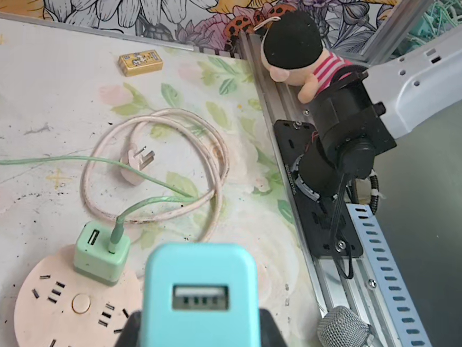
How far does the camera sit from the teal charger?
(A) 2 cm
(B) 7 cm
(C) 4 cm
(B)
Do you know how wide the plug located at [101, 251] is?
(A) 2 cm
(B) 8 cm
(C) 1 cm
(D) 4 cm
(D)
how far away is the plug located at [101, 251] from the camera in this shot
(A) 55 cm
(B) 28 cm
(B)
